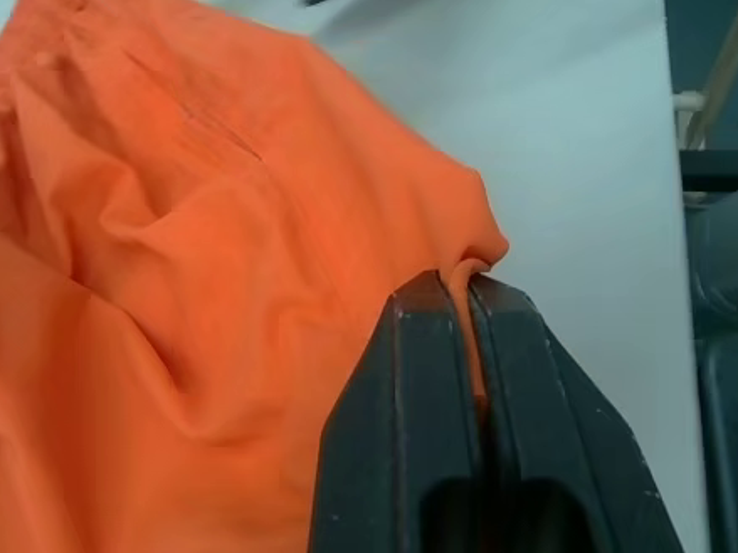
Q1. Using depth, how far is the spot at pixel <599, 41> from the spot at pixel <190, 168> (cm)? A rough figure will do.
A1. 20 cm

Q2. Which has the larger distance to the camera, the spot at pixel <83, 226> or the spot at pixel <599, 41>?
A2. The spot at pixel <599, 41>

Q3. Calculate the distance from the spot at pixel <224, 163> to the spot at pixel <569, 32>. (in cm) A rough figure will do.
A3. 20 cm

